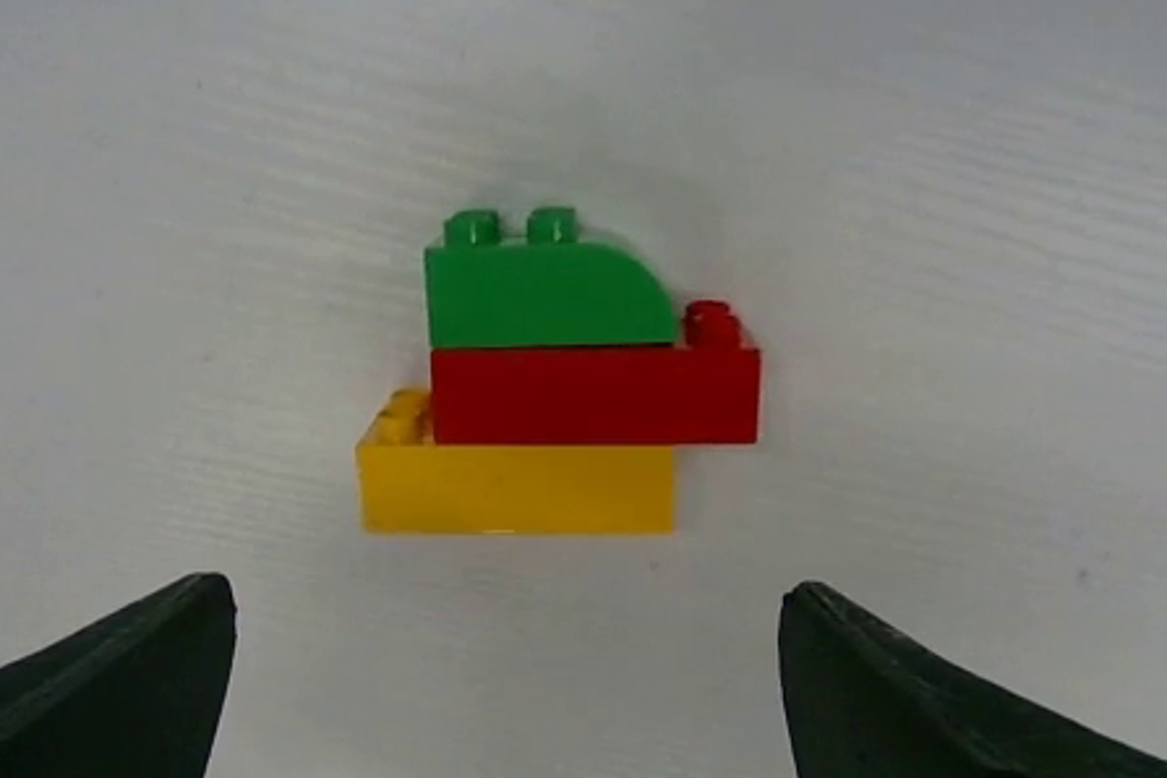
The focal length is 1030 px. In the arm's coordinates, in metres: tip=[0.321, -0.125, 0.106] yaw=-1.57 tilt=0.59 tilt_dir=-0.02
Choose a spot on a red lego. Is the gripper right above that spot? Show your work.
Red lego: pixel (693, 390)
Where the gripper would land: (506, 483)
Offset right in the picture: about 0.036 m
Offset up in the picture: about 0.019 m
Picture right, in the arm's axes = (cos(yaw), sin(yaw)) = (cos(-1.57), sin(-1.57)) = (0.001, -1.000)
Picture up, in the arm's axes = (-sin(yaw), cos(yaw)) = (1.000, 0.001)
Move = offset right * picture right + offset up * picture up = 0.036 * (0.001, -1.000) + 0.019 * (1.000, 0.001) = (0.019, -0.036) m
Goal = tip + move = (0.321, -0.125) + (0.019, -0.036) = (0.340, -0.161) m
Length of the move = sqrt(0.019^2 + (-0.036)^2) = 0.041 m
Lined up (within 0.02 m)? 0.041 >= 0.02, so no
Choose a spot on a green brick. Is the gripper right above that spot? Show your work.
Green brick: pixel (541, 285)
Where the gripper would land: (506, 483)
Offset right in the picture: about 0.007 m
Offset up in the picture: about 0.039 m
Picture right, in the arm's axes = (cos(yaw), sin(yaw)) = (cos(-1.57), sin(-1.57)) = (0.001, -1.000)
Picture up, in the arm's axes = (-sin(yaw), cos(yaw)) = (1.000, 0.001)
Move = offset right * picture right + offset up * picture up = 0.007 * (0.001, -1.000) + 0.039 * (1.000, 0.001) = (0.039, -0.007) m
Goal = tip + move = (0.321, -0.125) + (0.039, -0.007) = (0.360, -0.132) m
Length of the move = sqrt(0.039^2 + (-0.007)^2) = 0.040 m
Lined up (within 0.02 m)? 0.040 >= 0.02, so no
